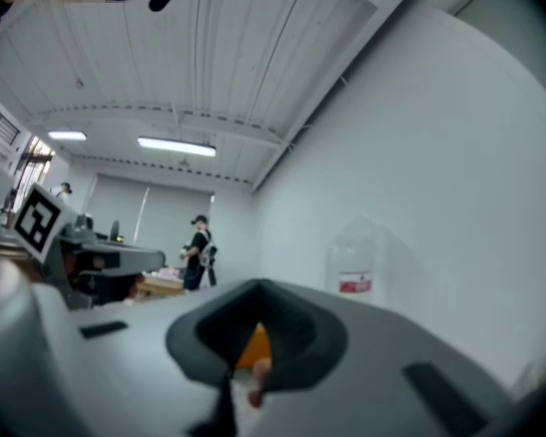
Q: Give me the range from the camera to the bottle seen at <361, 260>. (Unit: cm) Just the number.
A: 67.9
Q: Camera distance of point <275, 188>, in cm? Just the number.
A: 263.2
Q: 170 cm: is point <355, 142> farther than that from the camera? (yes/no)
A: no
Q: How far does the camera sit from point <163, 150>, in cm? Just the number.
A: 242.3
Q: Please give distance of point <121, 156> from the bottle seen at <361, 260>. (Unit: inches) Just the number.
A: 184.8
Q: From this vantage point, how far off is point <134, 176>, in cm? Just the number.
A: 291.9
